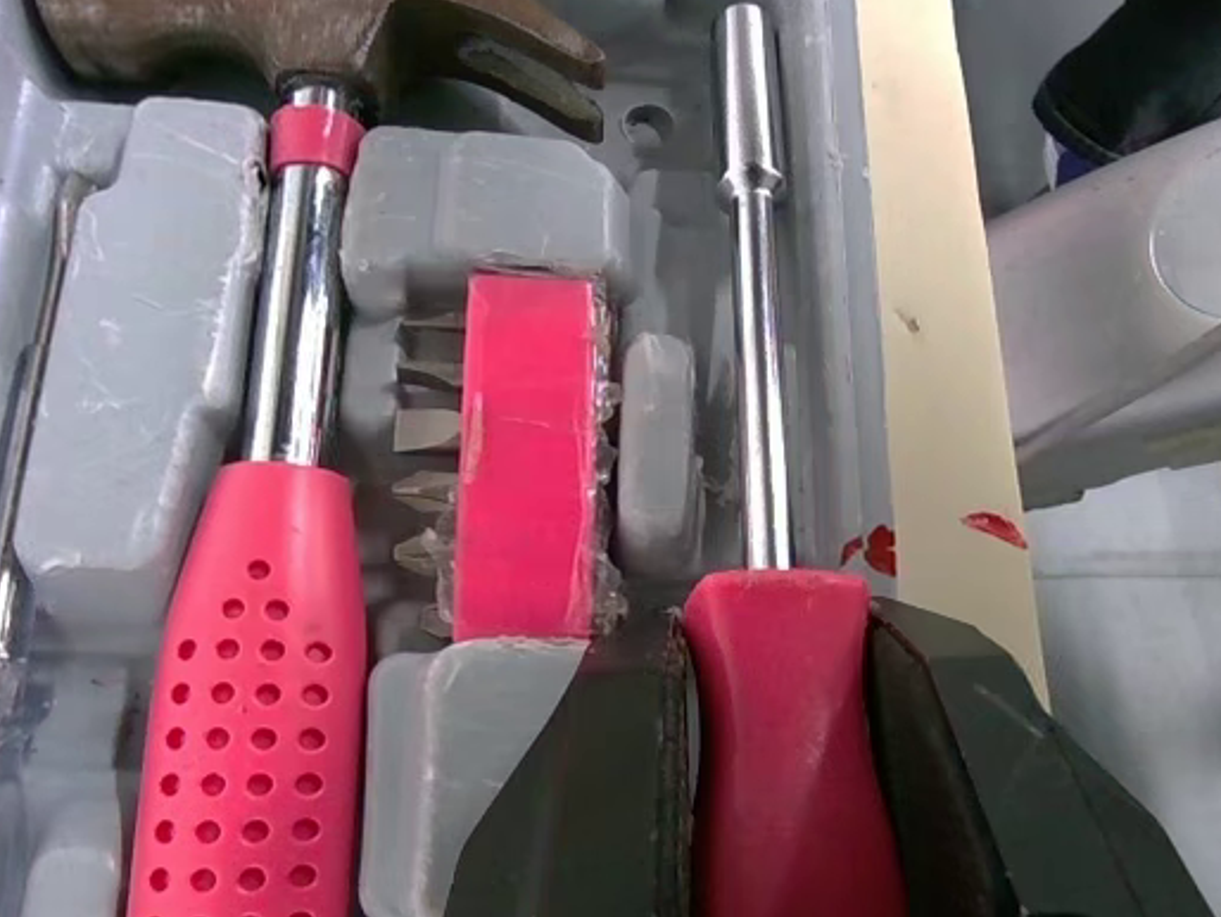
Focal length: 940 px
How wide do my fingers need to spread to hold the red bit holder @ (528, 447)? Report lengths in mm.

16 mm

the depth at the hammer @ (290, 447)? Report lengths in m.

0.109 m

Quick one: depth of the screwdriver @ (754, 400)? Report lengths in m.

0.117 m

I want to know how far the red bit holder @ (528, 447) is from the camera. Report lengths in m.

0.110 m

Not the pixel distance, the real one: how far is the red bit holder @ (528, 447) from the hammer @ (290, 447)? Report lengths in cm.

2.8 cm

